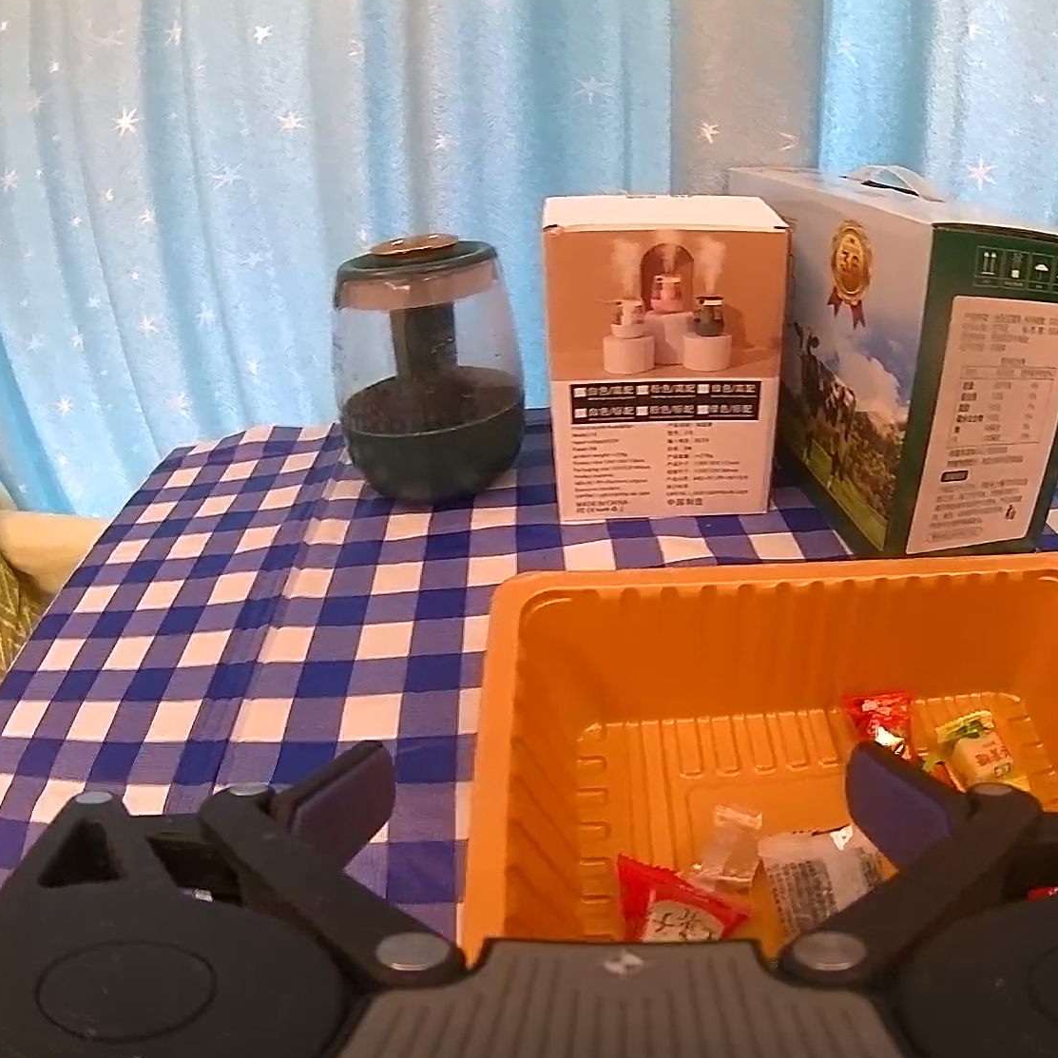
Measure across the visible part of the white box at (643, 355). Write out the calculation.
Real span ≈ 13.3 cm
Endpoints: (549, 358), (780, 352)
Span in pixels = √((780 − 549)² + (358 − 352)²) = 231 px
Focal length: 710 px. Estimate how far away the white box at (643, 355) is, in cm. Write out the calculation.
Distance from the camera = focal length × real span / span in pixels = 710 × 13.3 / 231 = 40.9 cm
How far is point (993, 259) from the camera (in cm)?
28.6
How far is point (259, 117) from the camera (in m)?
0.56
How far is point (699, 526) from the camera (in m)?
0.45
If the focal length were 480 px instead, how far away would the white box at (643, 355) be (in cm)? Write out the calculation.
Distance from the camera = focal length × real span / span in pixels = 480 × 13.3 / 231 = 27.6 cm
